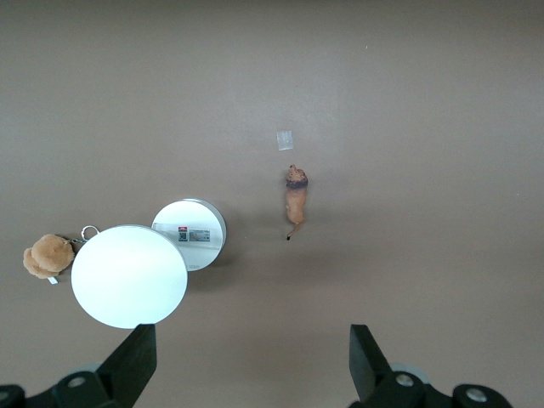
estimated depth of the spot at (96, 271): 34cm.
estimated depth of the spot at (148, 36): 52cm.
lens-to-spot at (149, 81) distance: 53cm.
